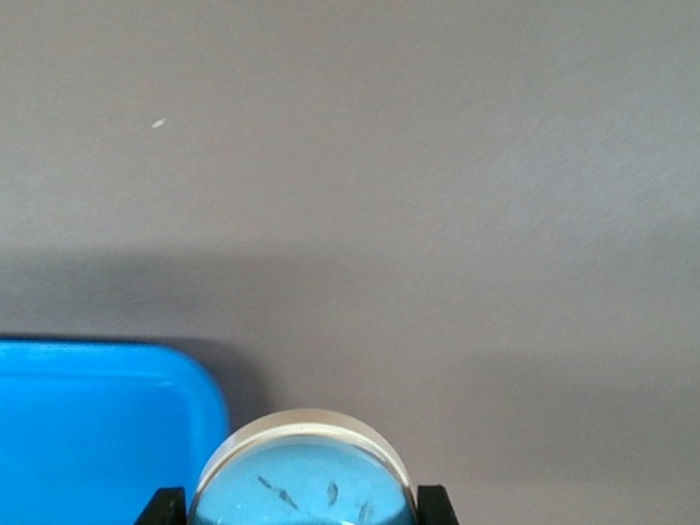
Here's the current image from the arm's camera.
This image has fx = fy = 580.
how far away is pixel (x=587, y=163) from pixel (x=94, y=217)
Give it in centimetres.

24.0 cm

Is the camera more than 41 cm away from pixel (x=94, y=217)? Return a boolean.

false

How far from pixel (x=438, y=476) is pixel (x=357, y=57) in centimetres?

20.8 cm

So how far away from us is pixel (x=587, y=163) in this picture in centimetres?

27.6 cm

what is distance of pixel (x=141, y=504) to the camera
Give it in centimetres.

28.6 cm

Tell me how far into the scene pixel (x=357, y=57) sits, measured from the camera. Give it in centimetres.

27.8 cm

